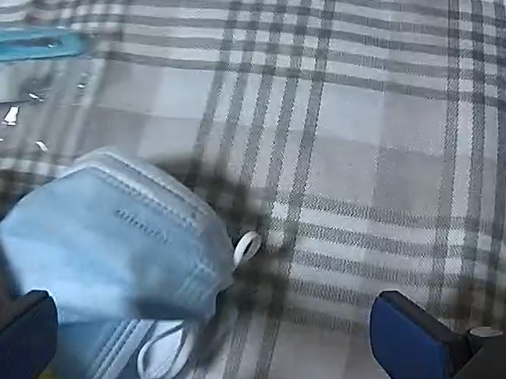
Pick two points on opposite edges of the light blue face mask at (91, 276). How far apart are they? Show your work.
Real span ~ 7.5 cm
Edge pixels: (5, 218), (194, 347)
Apparent span = sqrt((194 - 5)**2 + (347 - 218)**2) = 229 px
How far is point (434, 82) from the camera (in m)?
0.230
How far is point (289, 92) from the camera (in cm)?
24.2
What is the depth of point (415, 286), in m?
0.195
